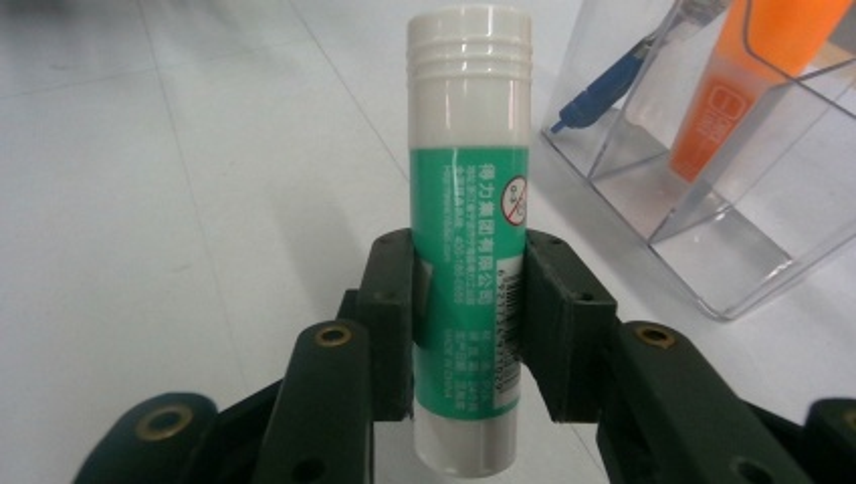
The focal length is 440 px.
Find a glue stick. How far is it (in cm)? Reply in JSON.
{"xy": [467, 39], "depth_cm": 7.4}
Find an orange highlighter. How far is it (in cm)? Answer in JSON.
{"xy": [786, 27], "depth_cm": 12.5}
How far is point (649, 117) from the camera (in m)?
0.170
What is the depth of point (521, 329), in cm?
8.7
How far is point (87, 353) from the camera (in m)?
0.149
